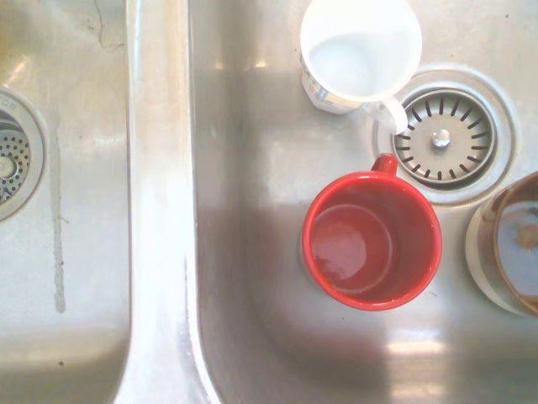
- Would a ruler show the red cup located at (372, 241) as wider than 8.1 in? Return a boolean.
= False
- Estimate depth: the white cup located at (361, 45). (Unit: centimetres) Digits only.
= 39.7
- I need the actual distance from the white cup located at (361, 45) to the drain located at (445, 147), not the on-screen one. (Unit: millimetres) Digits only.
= 110
